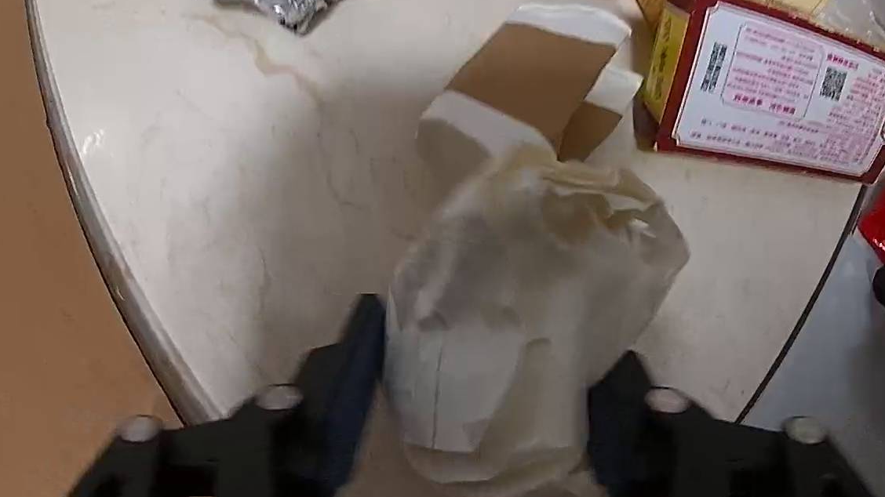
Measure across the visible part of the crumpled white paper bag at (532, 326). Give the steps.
True size ≈ 4.8 cm
Edges: (393, 276), (618, 358)
Apparent size = √((618 - 393)² + (358 - 276)²) = 239 px
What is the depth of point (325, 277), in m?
0.129
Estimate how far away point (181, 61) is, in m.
0.154
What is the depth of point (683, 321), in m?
0.134
